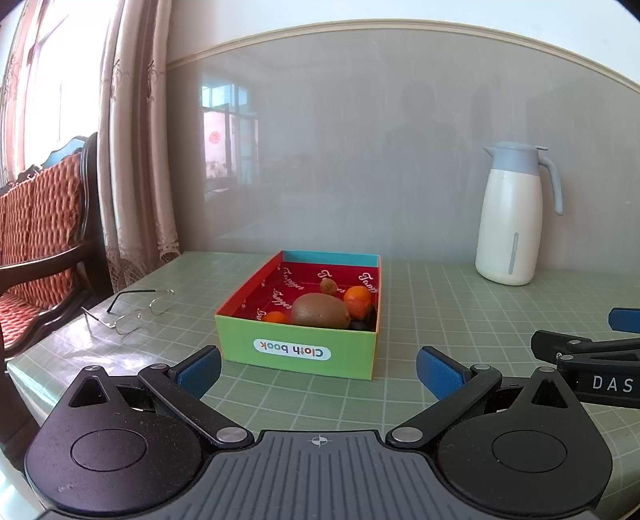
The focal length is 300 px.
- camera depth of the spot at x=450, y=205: 0.582 m
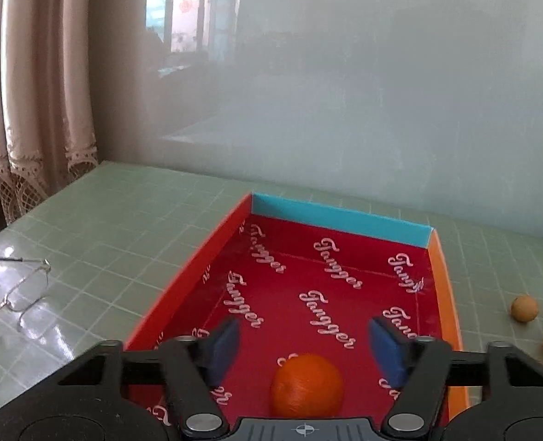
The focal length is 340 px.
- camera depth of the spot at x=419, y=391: 0.067 m
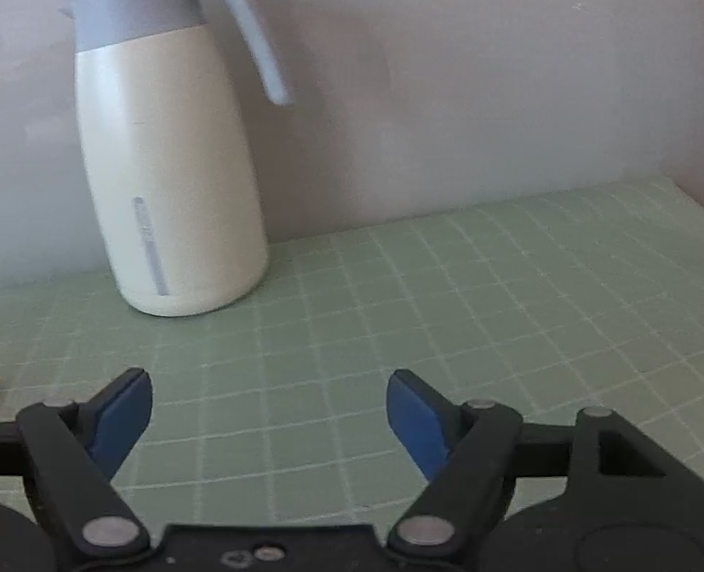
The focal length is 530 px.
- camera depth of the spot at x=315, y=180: 0.496 m
